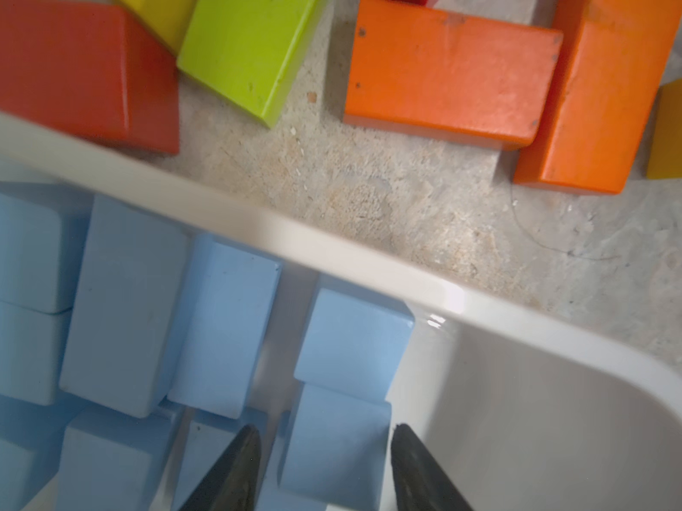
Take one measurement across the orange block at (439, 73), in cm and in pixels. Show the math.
True size ≈ 5.9 cm
Opposite edges: (352, 59), (546, 92)
Size in the image = √((546 − 352)² + (92 − 59)²) = 197 px
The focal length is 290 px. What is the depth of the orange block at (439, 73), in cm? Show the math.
Distance from the camera = focal length × true size / size in the image = 290 × 5.9 / 197 = 8.7 cm
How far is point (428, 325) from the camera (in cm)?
11.5
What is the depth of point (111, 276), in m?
0.081
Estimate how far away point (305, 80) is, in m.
0.097
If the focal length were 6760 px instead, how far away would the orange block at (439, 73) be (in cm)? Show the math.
Distance from the camera = focal length × true size / size in the image = 6760 × 5.9 / 197 = 202.5 cm
